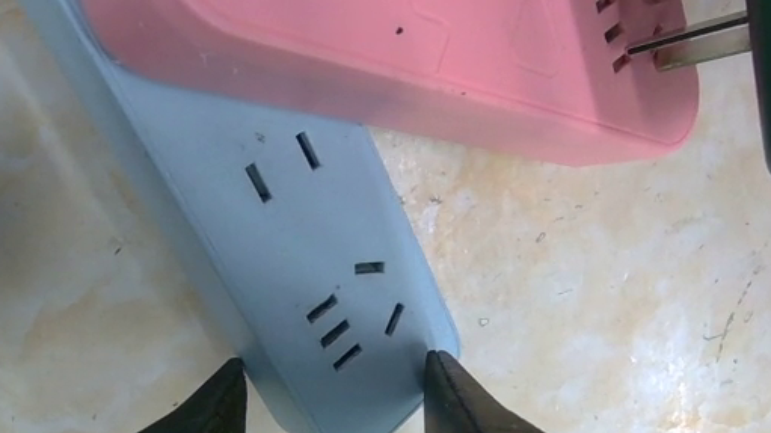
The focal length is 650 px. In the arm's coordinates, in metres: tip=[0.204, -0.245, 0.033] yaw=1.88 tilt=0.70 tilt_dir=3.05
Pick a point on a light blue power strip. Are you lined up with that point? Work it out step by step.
Light blue power strip: at (260, 178)
Going straight down, the gripper lands at: (339, 368)
Error right in the picture ≈ -0.020 m
Error up in the picture ≈ 0.044 m
Picture right, in the arm's axes = (cos(yaw), sin(yaw)) = (cos(1.88), sin(1.88)) = (-0.304, 0.953)
Picture up, in the arm's axes = (-sin(yaw), cos(yaw)) = (-0.953, -0.304)
Move = error right × picture right + error up × picture up = -0.020 × (-0.304, 0.953) + 0.044 × (-0.953, -0.304) = (-0.036, -0.032) m
Target = tip + move = (0.204, -0.245) + (-0.036, -0.032) = (0.168, -0.277) m
Distance to move = √((-0.036)² + (-0.032)²) = 0.048 m
Lined up (within 0.02 m)? 0.048 ≥ 0.02, so no
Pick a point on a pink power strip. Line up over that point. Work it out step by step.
Pink power strip: at (447, 30)
Going straight down, the gripper lands at: (339, 368)
Error right in the picture ≈ 0.008 m
Error up in the picture ≈ 0.069 m
Picture right, in the arm's axes = (cos(yaw), sin(yaw)) = (cos(1.88), sin(1.88)) = (-0.304, 0.953)
Picture up, in the arm's axes = (-sin(yaw), cos(yaw)) = (-0.953, -0.304)
Move = error right × picture right + error up × picture up = 0.008 × (-0.304, 0.953) + 0.069 × (-0.953, -0.304) = (-0.068, -0.013) m
Target = tip + move = (0.204, -0.245) + (-0.068, -0.013) = (0.136, -0.258) m
Distance to move = √((-0.068)² + (-0.013)²) = 0.069 m
Lined up before the move (within 0.02 m)? 0.069 ≥ 0.02, so no
